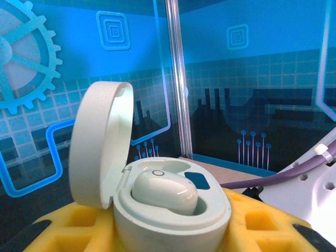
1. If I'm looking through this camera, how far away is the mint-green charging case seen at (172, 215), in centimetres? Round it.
5cm
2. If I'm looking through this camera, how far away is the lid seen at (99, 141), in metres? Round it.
0.05m
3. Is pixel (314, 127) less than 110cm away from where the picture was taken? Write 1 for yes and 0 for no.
1
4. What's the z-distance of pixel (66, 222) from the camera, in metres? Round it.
0.06m
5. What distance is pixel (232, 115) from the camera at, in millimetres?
787mm
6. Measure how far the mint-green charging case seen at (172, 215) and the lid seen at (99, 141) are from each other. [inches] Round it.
1in
